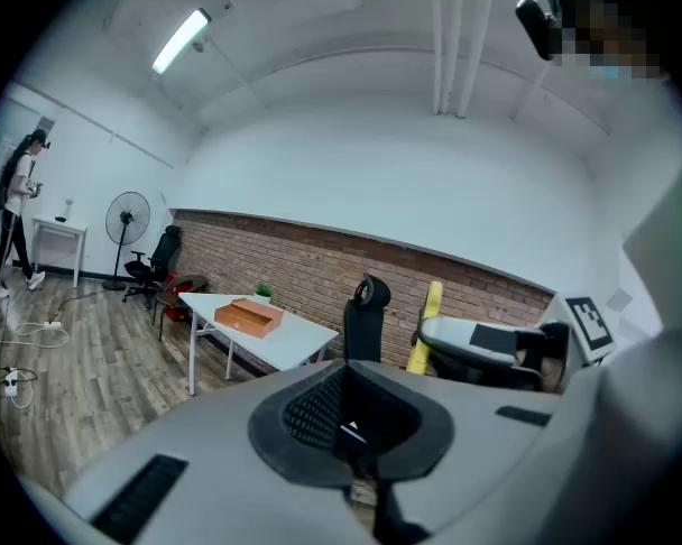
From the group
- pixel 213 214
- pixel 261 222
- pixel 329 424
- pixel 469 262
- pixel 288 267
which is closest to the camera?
pixel 329 424

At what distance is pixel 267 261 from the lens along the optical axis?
1.484 metres

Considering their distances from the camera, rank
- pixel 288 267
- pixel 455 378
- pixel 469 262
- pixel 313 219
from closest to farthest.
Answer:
pixel 455 378 → pixel 469 262 → pixel 313 219 → pixel 288 267

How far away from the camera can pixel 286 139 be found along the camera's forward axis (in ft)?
4.913

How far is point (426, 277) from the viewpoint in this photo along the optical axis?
1120mm

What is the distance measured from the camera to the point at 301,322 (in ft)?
3.491

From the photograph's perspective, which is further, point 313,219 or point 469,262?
point 313,219

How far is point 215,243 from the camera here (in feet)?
5.723

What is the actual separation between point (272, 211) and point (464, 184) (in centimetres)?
155.2

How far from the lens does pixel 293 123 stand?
59.83 inches

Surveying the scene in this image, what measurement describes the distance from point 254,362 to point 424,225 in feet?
6.125

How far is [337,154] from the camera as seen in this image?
1296 millimetres

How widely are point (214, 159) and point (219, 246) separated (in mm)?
1383

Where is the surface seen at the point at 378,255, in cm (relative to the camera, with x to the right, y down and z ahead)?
(27.7, -12.9, 122.8)

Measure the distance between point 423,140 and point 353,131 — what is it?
620 mm

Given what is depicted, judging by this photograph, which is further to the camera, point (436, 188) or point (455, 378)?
point (436, 188)

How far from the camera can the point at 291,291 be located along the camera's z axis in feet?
4.522

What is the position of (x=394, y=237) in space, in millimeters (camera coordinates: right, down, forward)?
(354, -237, 1087)

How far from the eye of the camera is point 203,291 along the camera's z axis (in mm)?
1713

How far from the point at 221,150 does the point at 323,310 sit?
8.678ft

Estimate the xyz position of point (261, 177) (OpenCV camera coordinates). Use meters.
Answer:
(-0.793, -0.950, 1.493)

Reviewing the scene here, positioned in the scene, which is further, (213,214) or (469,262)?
(213,214)

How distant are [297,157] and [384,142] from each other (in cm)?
79.3
